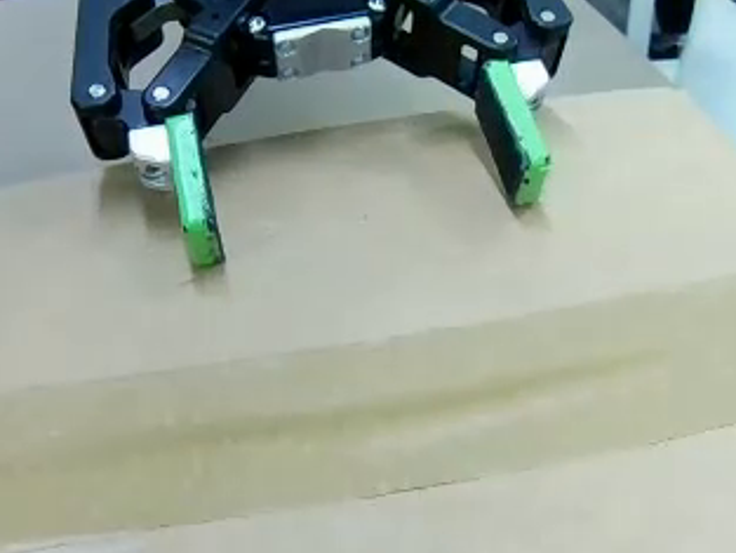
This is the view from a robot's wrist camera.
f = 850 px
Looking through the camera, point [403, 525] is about 0.184 m away.
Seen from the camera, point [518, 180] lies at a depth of 0.272 m.
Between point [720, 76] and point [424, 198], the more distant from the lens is point [720, 76].
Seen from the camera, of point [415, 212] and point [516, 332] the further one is point [415, 212].
